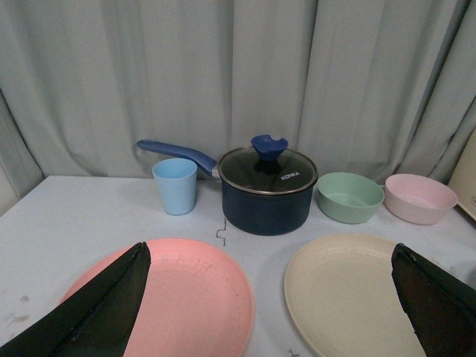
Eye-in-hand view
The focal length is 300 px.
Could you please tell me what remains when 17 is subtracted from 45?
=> Subtracting 17 from 45 leaves 28.
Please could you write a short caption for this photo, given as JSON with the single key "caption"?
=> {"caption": "Colourful tableware and a dark pot on a white table in front of a grey curtain"}
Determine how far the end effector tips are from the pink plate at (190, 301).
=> Estimated at 32.1 centimeters.
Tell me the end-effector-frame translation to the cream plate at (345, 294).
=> Travel 13.3 centimeters right, 25.4 centimeters down and 18.7 centimeters forward.
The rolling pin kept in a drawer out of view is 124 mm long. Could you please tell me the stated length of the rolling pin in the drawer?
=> The rolling pin is stated to be 124 mm long.
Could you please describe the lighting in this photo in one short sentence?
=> The scene is lit with soft, even light and has no harsh shadows.
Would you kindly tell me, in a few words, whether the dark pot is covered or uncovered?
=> Covered with a lid
